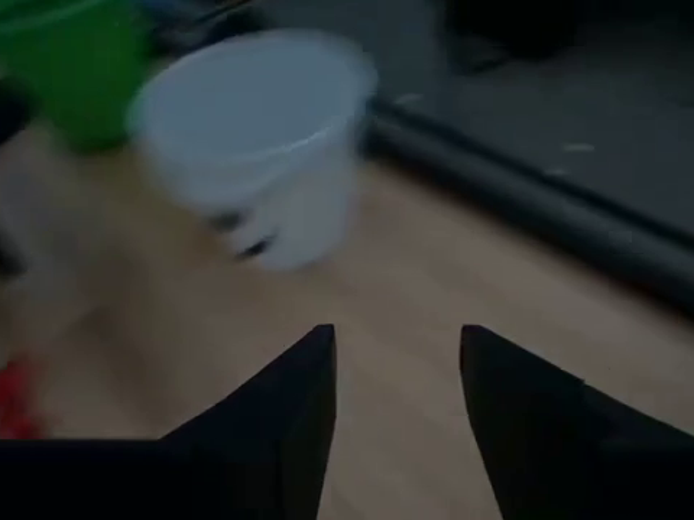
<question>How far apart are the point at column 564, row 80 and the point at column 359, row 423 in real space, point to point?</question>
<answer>209.5 cm</answer>
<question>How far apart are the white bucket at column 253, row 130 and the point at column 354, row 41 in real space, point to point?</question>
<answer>221.5 cm</answer>
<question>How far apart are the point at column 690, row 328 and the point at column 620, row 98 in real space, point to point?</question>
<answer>190.4 cm</answer>
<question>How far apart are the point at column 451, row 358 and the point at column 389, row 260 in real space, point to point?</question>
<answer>9.0 cm</answer>
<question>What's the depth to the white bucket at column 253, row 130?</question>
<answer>36.8 cm</answer>
